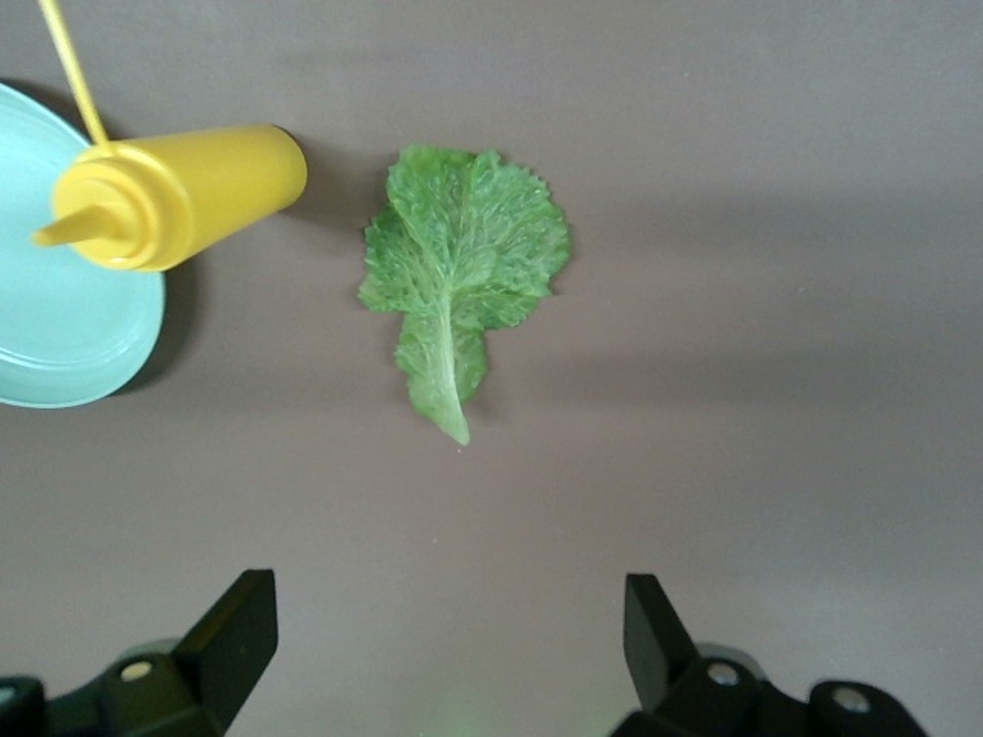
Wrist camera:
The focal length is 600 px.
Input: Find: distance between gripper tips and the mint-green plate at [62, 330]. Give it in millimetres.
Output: ~358 millimetres
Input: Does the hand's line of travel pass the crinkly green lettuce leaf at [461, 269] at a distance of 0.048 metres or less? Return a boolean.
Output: False
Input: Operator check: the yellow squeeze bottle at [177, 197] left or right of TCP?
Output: Left
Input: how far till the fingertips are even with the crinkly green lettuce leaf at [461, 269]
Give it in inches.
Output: ~7.5 inches
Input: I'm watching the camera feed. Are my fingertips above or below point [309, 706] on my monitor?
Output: Above
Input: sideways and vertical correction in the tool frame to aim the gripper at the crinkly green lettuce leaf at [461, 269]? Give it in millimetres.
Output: 7 millimetres left, 97 millimetres up
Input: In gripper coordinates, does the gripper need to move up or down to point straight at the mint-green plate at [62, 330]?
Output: Up
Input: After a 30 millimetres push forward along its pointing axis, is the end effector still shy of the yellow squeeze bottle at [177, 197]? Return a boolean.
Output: True
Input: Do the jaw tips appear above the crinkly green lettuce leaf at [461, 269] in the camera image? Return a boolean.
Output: False
